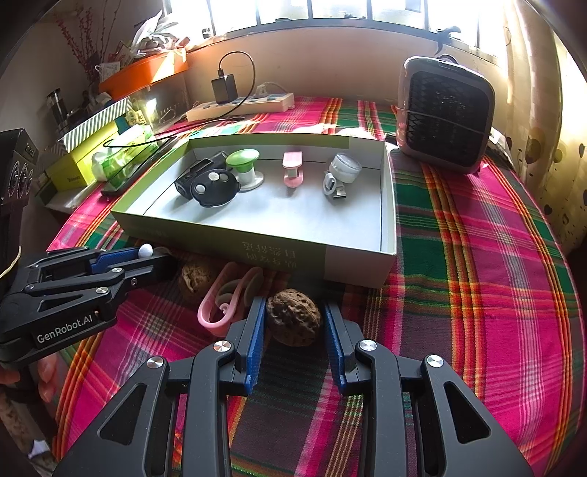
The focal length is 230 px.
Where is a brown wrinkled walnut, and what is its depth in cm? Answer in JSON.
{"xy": [294, 318], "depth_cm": 10.4}
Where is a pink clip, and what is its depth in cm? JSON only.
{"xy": [292, 159], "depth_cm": 19.7}
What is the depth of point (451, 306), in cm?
11.9
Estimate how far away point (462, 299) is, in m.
0.120
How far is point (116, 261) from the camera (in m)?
0.129
